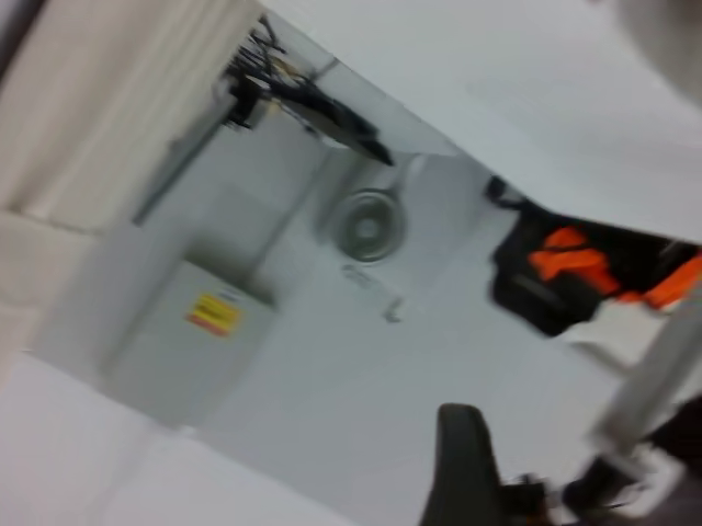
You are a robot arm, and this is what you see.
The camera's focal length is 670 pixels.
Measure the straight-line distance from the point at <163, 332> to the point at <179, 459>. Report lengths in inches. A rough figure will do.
About 25 inches apart.
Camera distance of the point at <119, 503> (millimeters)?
That's 3097 millimeters.
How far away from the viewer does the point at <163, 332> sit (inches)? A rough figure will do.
It's 114 inches away.
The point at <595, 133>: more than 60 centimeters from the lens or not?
No
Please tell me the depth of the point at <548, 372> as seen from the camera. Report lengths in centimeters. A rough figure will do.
The point at <548, 372> sits about 321 centimeters away.
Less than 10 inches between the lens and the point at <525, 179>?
No
